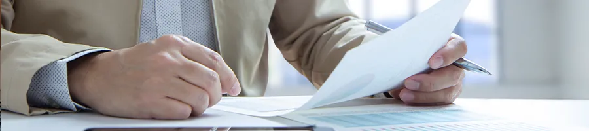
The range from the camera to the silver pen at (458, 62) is 81.0 cm.
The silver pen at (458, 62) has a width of 0.9 cm.
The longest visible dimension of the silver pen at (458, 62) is 13.3 cm.
